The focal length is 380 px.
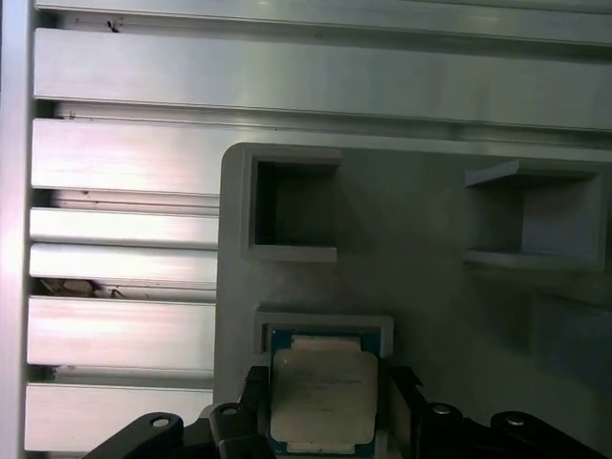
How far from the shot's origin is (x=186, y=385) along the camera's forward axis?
0.564 feet

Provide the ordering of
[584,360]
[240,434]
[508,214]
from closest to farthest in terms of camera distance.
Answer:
1. [240,434]
2. [584,360]
3. [508,214]

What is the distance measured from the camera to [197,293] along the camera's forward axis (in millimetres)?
172

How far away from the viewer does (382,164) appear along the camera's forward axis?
0.166 metres

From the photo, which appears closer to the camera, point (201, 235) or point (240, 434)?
point (240, 434)

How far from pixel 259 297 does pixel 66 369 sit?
0.096m

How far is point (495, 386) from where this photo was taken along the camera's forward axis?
0.171 m

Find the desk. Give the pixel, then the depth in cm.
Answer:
(287,77), 17.0 cm

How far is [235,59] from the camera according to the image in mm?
169

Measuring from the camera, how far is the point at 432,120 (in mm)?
172

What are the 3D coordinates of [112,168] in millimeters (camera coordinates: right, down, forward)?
(-86, -30, 169)

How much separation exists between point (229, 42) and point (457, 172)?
0.117 m

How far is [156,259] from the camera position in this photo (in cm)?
17.1

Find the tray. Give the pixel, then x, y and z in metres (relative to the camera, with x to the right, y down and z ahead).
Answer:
(430, 221), at (0.056, -0.006, 0.167)

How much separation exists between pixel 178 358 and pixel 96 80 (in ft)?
0.426

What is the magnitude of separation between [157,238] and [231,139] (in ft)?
0.184

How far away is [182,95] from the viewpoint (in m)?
0.169

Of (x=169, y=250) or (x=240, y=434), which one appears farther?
(x=169, y=250)

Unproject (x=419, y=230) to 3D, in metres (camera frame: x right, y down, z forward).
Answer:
(0.051, -0.002, 0.167)
